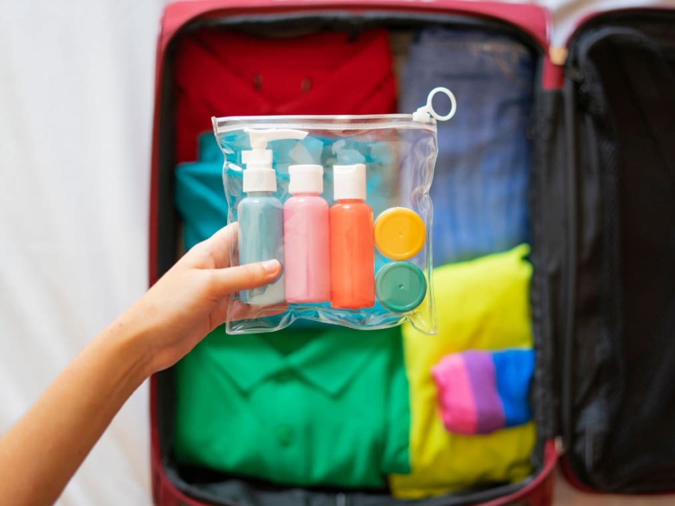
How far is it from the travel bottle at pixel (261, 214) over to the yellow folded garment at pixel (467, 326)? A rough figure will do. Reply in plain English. Measured in 3D, the distance from the travel bottle at pixel (261, 214) to the yellow folded garment at pixel (467, 326) is 14 in.
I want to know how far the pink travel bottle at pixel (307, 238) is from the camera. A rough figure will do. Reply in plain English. From the lens, the pink travel bottle at pixel (307, 238) is about 27 in away.
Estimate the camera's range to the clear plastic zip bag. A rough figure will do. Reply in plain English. The camera depth at the clear plastic zip bag is 28 in.
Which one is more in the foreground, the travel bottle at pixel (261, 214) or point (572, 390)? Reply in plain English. For the travel bottle at pixel (261, 214) versus point (572, 390), closer to the camera is the travel bottle at pixel (261, 214).
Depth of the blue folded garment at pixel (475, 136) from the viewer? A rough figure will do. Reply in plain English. The camera depth at the blue folded garment at pixel (475, 136) is 39 in.
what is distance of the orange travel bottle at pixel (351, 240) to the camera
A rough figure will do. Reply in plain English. In this image, the depth of the orange travel bottle at pixel (351, 240) is roughly 28 in.
